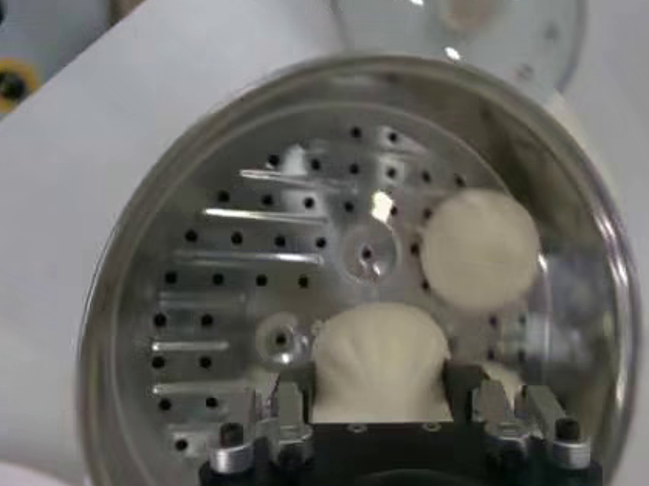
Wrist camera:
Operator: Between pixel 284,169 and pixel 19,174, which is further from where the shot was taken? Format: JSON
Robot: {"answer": "pixel 19,174"}
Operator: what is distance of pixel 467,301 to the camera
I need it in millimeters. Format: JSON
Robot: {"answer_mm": 307}
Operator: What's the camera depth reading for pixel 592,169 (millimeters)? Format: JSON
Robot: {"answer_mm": 274}
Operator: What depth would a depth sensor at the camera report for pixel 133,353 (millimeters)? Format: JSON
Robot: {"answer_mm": 265}
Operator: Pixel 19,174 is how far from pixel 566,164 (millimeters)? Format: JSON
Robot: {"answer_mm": 379}
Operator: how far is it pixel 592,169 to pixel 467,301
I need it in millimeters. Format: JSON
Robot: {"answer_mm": 103}
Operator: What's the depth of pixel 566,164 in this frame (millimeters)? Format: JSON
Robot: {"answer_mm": 276}
